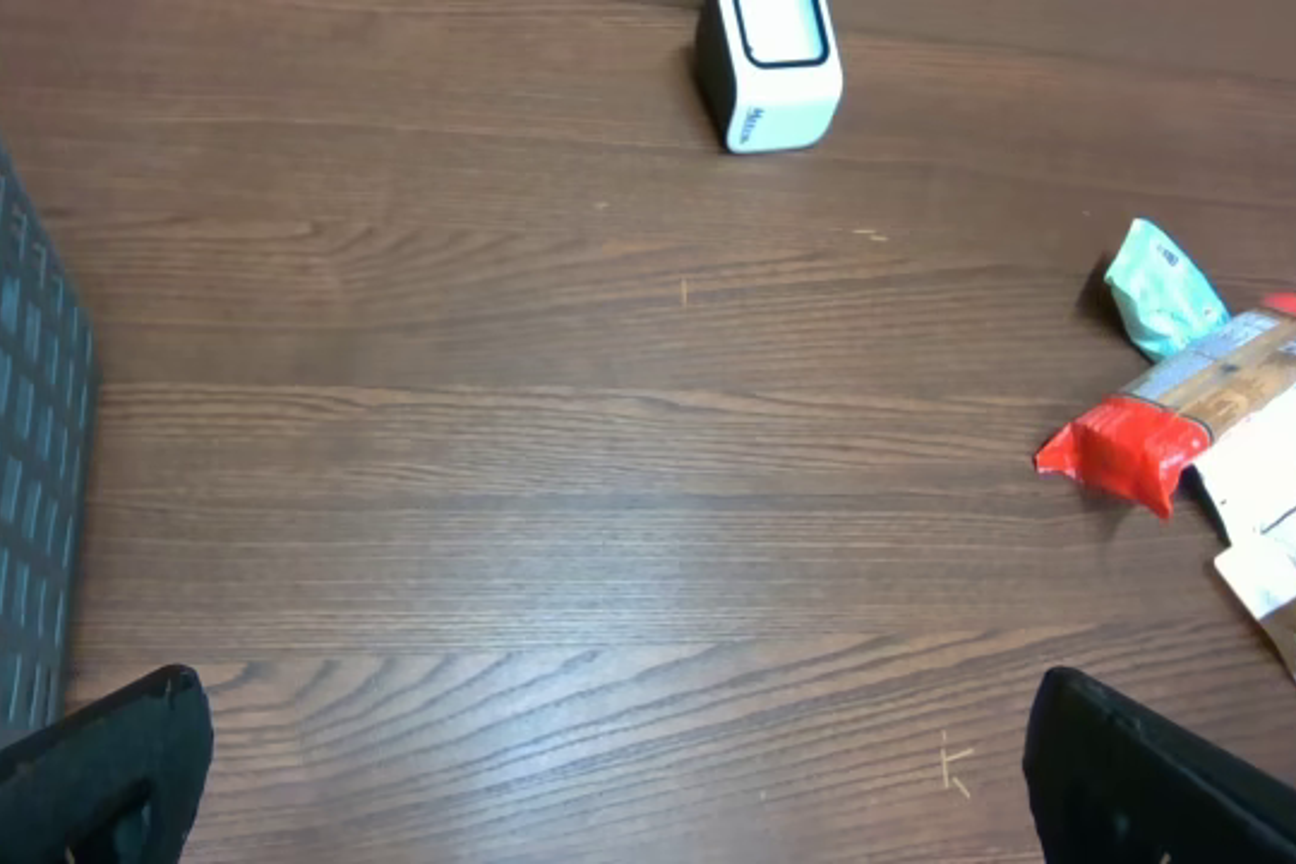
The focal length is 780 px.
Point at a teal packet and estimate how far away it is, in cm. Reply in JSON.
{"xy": [1170, 303], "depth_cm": 58.7}
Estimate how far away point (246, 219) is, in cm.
50.7
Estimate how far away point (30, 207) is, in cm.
34.8
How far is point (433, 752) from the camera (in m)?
0.400
